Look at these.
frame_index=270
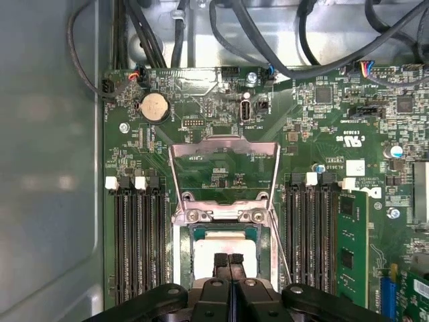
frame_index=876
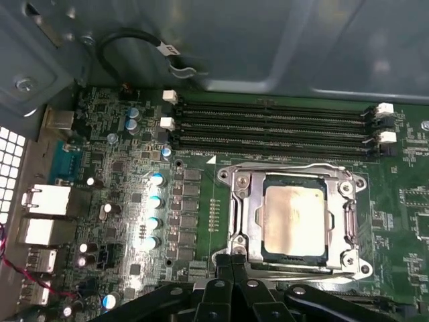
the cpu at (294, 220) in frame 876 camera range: 17 centimetres
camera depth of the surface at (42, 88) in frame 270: 13 centimetres
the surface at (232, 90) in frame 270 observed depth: 20 centimetres
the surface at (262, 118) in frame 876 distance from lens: 19 centimetres
